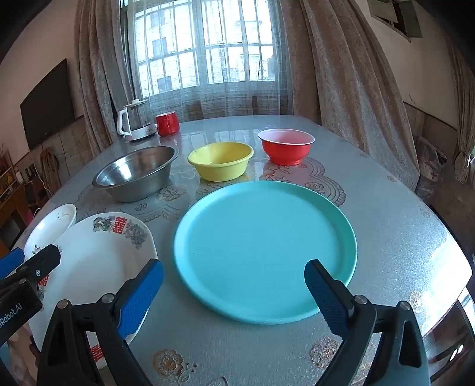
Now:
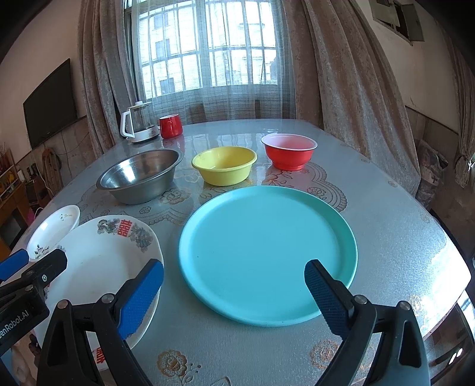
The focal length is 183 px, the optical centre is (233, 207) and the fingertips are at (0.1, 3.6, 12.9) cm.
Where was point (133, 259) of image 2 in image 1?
[128, 257]
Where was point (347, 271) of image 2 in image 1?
[347, 268]
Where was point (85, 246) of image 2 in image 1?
[81, 244]
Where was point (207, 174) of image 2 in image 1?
[203, 169]
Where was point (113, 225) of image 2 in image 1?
[108, 223]
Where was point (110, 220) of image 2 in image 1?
[105, 218]
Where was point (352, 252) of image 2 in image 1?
[352, 248]
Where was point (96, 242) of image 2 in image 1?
[92, 240]
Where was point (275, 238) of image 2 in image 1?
[273, 235]
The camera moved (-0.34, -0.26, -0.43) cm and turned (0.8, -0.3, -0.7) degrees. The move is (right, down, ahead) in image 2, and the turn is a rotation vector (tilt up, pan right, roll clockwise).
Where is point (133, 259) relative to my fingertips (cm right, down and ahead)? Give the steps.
In image 1: (128, 257)
Lens distortion: too large to triangulate
Depth ≈ 17.0 cm
Right of the camera ≈ -10.8 cm
Down from the camera ≈ 5.6 cm
From the fingertips = (right, down, depth) − fingertips = (-10.8, 5.6, 17.0) − (0.1, 3.6, 12.9) = (-10.9, 2.0, 4.1) cm
If I closed now, would that point be between the fingertips? no
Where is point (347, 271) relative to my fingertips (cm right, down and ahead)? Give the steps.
In image 1: (347, 268)
Lens distortion: too large to triangulate
Depth ≈ 15.0 cm
Right of the camera ≈ 11.5 cm
Down from the camera ≈ 6.5 cm
From the fingertips = (right, down, depth) − fingertips = (11.5, 6.5, 15.0) − (0.1, 3.6, 12.9) = (11.4, 2.9, 2.1) cm
If I closed now, would that point be between the fingertips? no
